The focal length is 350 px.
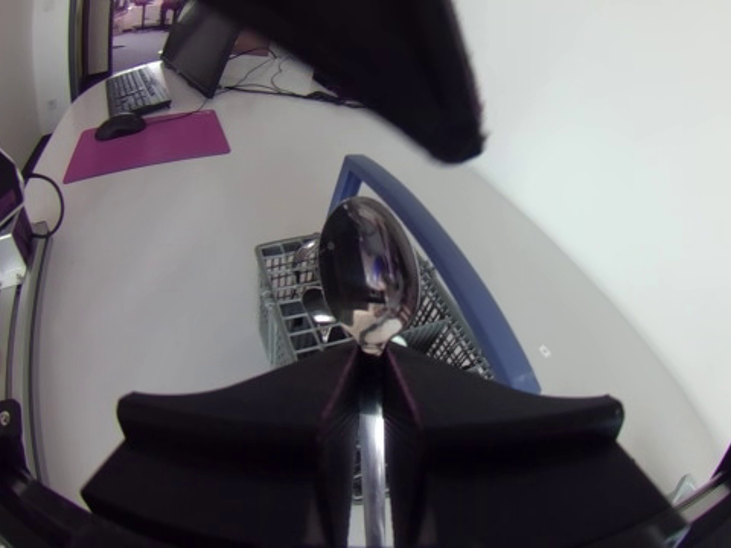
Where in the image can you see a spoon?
(367, 271)

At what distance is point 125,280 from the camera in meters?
0.36

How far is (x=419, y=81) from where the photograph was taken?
9.1 centimetres

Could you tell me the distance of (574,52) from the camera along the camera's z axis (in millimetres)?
495

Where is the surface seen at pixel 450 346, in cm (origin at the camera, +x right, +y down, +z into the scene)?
(7.4, 6.5, 29.7)

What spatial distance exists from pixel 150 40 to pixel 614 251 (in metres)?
5.38

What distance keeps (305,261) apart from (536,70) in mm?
668

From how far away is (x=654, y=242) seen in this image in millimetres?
474

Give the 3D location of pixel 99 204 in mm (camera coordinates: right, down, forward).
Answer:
(-429, -104, 429)

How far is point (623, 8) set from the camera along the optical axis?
36.1cm

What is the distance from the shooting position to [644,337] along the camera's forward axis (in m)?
0.51

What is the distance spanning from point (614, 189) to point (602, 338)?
28.5cm

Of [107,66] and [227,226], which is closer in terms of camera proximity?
[227,226]

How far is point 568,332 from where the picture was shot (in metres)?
0.48

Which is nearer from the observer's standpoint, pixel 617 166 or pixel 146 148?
pixel 617 166

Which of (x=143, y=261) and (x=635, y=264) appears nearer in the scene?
(x=143, y=261)

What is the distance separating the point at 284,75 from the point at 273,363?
3.590ft

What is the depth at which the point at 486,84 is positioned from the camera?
0.70m
